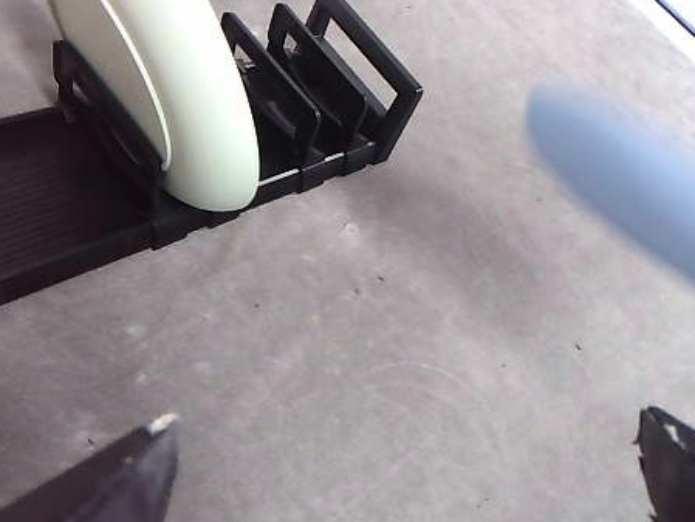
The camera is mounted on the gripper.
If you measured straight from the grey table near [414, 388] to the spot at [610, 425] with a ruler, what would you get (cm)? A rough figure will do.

It's about 16 centimeters.

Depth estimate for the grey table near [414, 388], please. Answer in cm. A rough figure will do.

The depth is 46 centimeters.

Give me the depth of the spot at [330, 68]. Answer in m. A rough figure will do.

That's 0.55 meters.

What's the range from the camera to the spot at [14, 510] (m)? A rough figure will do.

Roughly 0.09 meters.

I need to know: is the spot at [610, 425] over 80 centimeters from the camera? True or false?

false

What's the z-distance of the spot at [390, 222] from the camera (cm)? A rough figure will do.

That's 54 centimeters.

